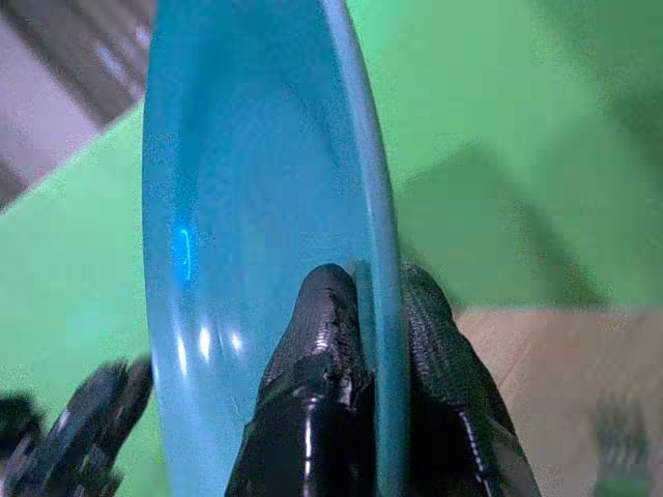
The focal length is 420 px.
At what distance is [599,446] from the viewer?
0.902 feet

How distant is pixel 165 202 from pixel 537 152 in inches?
10.17

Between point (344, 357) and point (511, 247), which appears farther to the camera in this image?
point (511, 247)

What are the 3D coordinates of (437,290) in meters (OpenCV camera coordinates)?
(0.021, 0.009, 0.082)

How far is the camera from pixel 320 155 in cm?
10.8

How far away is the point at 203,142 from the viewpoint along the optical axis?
176 millimetres

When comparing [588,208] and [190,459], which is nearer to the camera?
[190,459]

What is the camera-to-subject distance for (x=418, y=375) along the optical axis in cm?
6.3

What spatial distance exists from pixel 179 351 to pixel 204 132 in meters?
0.115

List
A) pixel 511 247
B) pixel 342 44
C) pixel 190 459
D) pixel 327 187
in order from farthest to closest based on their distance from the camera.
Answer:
pixel 511 247
pixel 190 459
pixel 327 187
pixel 342 44

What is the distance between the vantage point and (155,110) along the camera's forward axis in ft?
0.581

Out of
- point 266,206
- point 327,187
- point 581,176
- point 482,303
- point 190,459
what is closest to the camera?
point 327,187

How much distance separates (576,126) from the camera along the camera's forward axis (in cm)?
27.3

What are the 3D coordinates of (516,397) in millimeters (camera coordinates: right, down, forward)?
(160, 132, 360)

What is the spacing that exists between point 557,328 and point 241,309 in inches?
13.13

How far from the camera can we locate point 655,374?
0.944ft

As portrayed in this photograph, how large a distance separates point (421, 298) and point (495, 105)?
27.5cm

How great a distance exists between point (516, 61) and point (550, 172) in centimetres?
8.7

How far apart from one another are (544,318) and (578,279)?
6.7 cm

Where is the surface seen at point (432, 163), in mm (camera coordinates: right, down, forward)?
(96, -76, 393)

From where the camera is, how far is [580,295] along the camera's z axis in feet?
1.226

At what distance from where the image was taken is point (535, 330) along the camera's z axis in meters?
0.410

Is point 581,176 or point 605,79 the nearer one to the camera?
point 605,79
